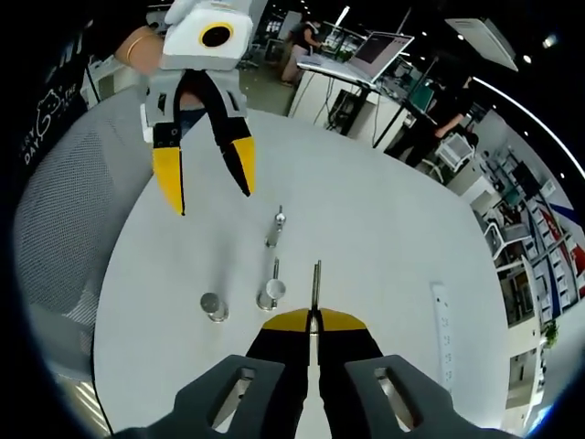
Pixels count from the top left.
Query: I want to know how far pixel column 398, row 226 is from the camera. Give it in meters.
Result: About 0.393 meters from the camera.
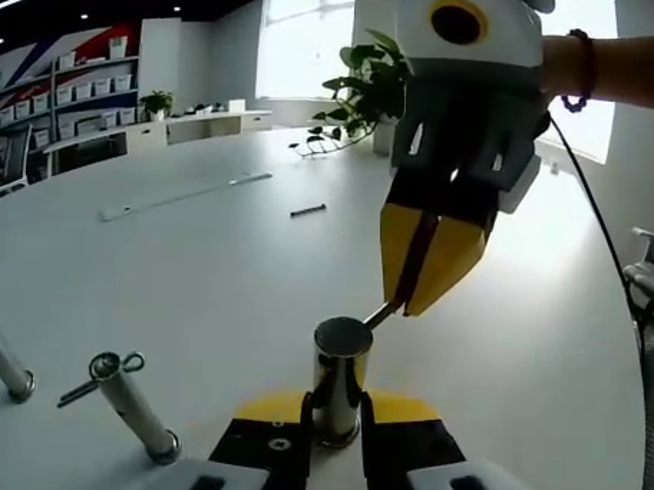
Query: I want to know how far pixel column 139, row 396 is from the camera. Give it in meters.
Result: About 0.085 meters from the camera.
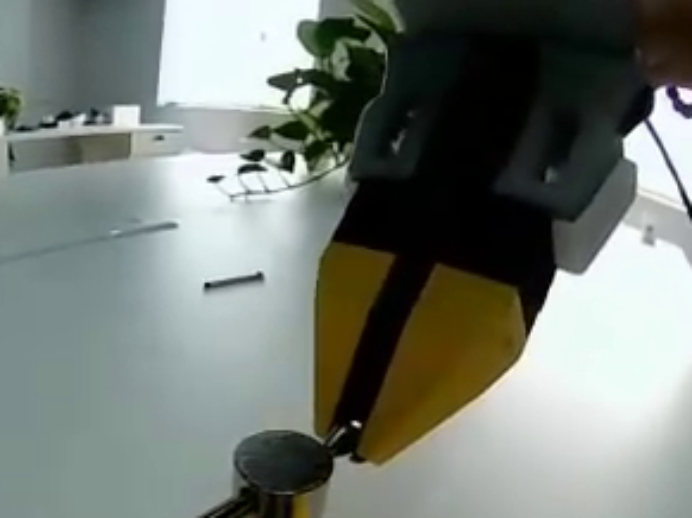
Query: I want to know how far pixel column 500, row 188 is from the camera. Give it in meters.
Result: About 0.119 meters from the camera.
